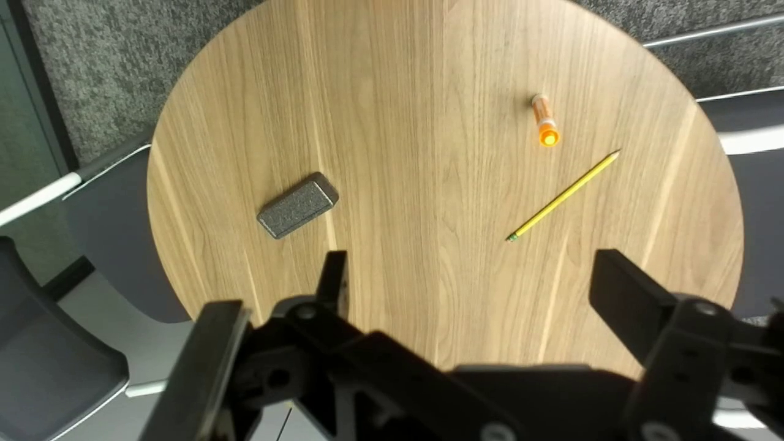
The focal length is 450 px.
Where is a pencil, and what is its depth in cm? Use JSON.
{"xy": [563, 196], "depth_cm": 58.8}
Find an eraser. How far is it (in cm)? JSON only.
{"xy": [298, 205], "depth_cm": 65.6}
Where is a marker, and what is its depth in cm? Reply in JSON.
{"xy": [542, 114], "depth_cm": 50.0}
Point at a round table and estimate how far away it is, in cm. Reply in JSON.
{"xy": [398, 154], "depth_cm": 61.1}
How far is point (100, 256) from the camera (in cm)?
123.3
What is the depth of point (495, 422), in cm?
7.2
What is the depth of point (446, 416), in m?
0.073
